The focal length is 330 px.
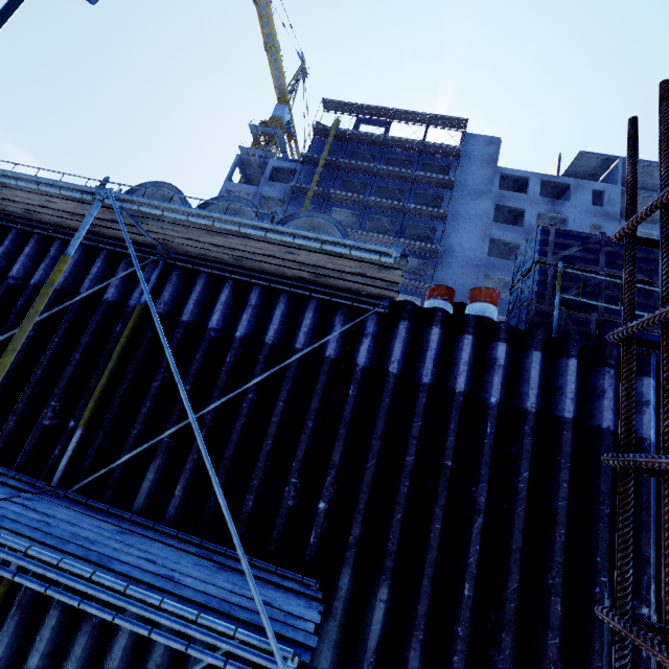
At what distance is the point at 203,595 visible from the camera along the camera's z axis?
3264mm

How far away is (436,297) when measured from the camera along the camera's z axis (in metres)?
6.38

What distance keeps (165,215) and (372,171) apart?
34987 mm

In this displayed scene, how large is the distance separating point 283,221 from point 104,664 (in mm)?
7138

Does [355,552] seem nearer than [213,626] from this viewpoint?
No

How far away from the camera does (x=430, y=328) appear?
5.25m

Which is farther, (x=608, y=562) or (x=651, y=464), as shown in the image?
(x=608, y=562)

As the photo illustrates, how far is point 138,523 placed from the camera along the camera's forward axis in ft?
15.3

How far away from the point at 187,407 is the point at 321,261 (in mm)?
2540

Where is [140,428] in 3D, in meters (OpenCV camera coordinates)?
(-2.92, 1.41, 5.04)

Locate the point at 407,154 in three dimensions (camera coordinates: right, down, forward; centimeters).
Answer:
(790, -1961, 3638)

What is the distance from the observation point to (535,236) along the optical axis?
6.71 meters

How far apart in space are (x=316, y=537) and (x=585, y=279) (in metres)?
6.49

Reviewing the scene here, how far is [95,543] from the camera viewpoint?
145 inches

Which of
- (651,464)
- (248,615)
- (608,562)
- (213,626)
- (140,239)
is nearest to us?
(651,464)

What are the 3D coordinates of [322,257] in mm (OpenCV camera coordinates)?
(-163, -1043, 4543)

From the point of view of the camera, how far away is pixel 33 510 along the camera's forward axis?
4012 mm

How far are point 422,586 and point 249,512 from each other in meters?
2.41

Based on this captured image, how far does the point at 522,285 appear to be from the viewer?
7.02 meters

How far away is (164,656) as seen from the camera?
4.15 meters

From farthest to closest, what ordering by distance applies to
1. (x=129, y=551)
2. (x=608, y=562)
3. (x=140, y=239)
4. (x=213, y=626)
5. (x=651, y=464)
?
(x=140, y=239)
(x=608, y=562)
(x=129, y=551)
(x=213, y=626)
(x=651, y=464)

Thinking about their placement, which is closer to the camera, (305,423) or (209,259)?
(305,423)

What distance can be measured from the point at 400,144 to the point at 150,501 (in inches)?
1556
